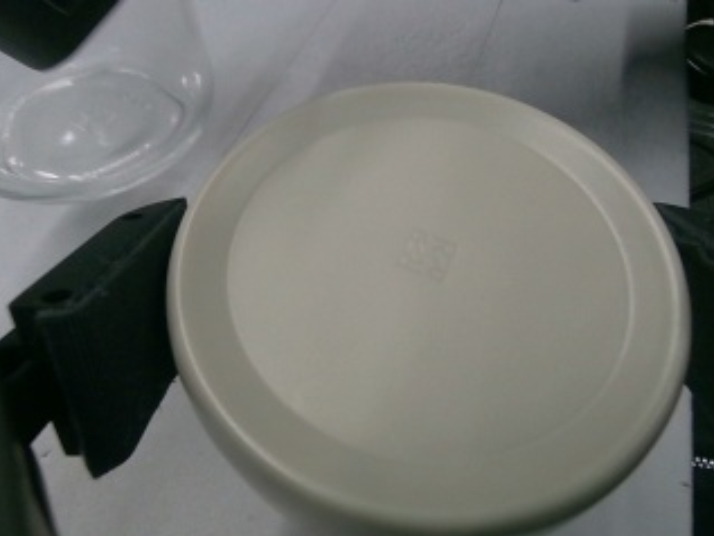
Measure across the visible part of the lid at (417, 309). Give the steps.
Real size ≈ 7.5 cm
Edges: (172, 309), (685, 309)
Size in the image = 685 − 172 = 513 px
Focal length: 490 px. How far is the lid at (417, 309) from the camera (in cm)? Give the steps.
Depth = focal length × real size ÷ size in the image = 490 × 7.5 ÷ 513 = 7.2 cm
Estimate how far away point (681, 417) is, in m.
0.163
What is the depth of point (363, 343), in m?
0.070
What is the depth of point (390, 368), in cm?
6.8
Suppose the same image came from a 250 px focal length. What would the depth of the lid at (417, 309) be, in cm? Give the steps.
Depth = focal length × real size ÷ size in the image = 250 × 7.5 ÷ 513 = 3.7 cm
